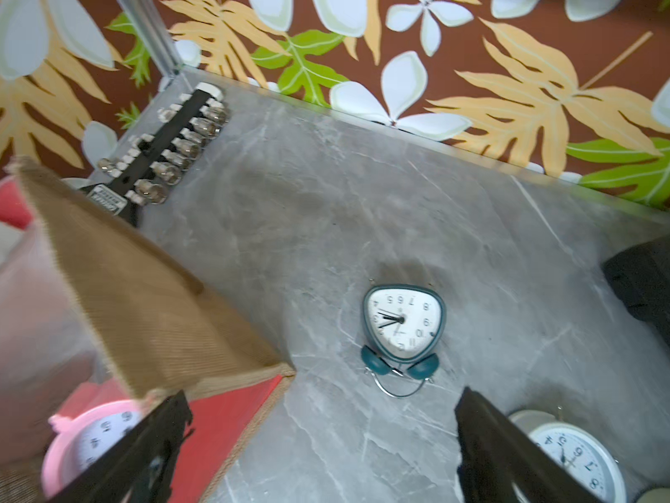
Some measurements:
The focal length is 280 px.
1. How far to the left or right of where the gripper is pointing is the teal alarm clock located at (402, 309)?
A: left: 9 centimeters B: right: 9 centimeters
B
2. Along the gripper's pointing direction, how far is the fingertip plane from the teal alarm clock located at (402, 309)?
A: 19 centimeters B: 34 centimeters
A
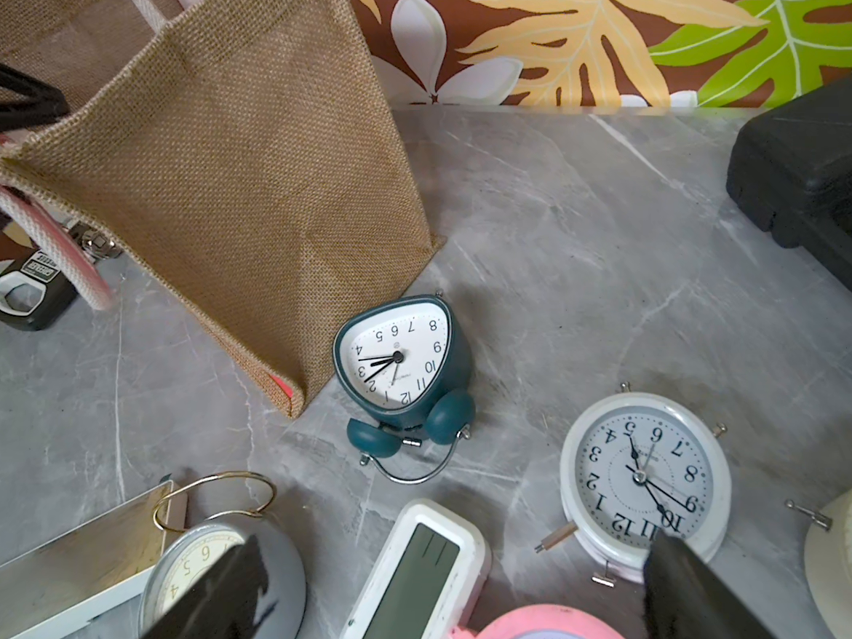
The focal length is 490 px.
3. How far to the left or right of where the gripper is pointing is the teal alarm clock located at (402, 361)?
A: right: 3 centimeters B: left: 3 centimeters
B
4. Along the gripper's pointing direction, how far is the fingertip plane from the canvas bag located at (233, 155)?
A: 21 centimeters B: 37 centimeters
A
